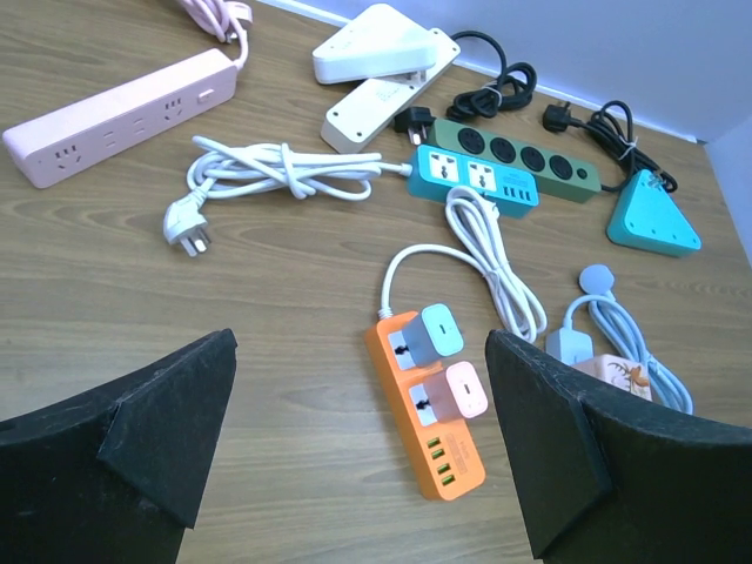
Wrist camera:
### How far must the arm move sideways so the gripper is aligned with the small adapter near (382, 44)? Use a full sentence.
The side-to-side move that centers the gripper on the small adapter near (382, 44) is 1.1 centimeters right.

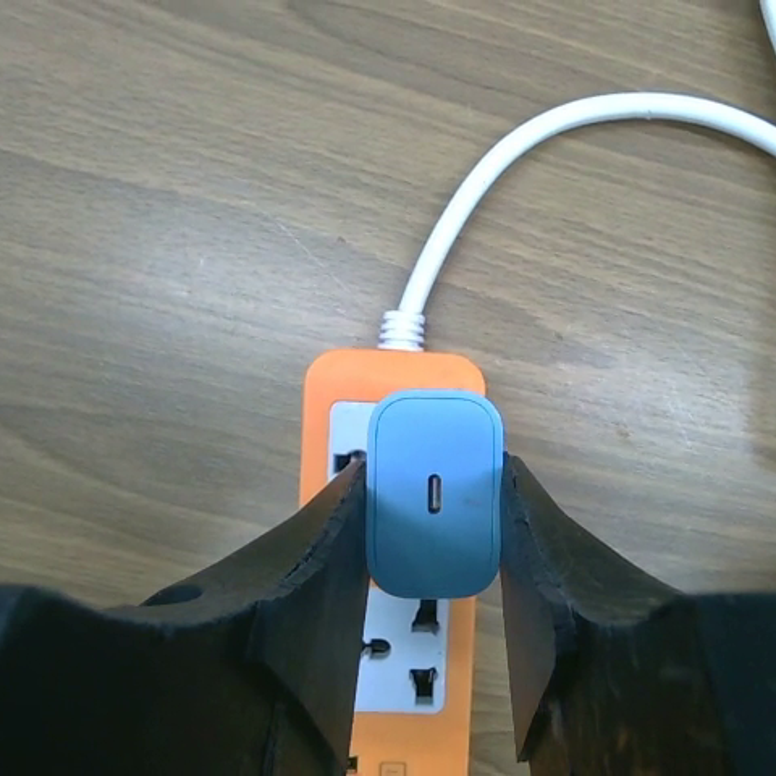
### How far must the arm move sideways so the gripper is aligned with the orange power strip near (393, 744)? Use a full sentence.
The side-to-side move that centers the gripper on the orange power strip near (393, 744) is 1.3 centimeters left.

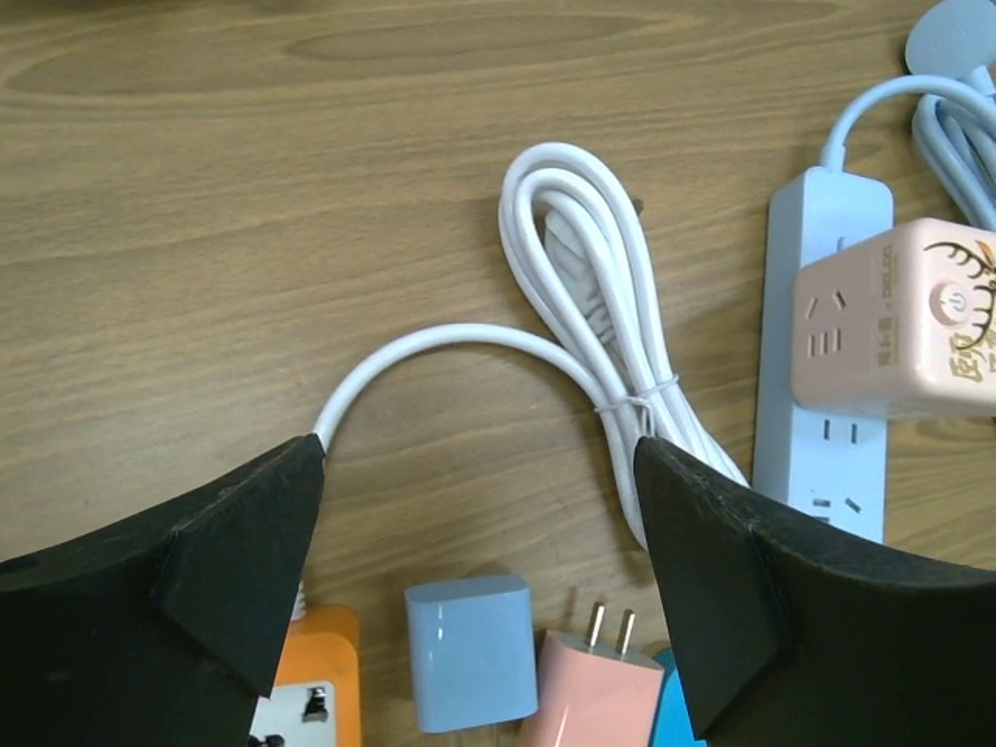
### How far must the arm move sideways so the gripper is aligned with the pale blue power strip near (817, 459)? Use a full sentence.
The side-to-side move that centers the gripper on the pale blue power strip near (817, 459) is 12.9 centimeters right.

